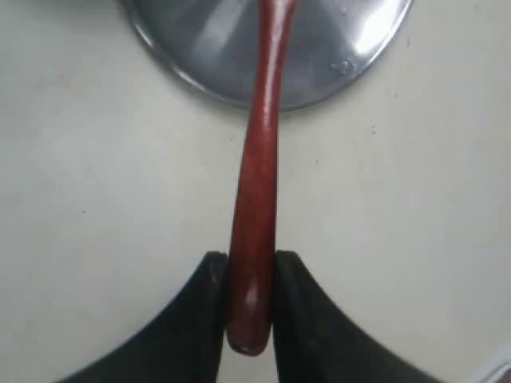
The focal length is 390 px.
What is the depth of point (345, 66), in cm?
27.5
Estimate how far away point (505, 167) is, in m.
0.426
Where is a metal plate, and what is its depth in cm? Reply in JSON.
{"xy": [203, 39], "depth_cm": 23.1}
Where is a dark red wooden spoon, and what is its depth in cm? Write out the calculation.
Location: (252, 242)
Edges: (239, 175), (277, 178)
Apparent size = √((277 − 239)² + (178 − 175)²) = 38 px
True size ≈ 1.1 cm
Distance from the camera = focal length × true size ÷ apparent size = 390 × 1.1 ÷ 38 = 11.3 cm
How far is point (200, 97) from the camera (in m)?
0.246
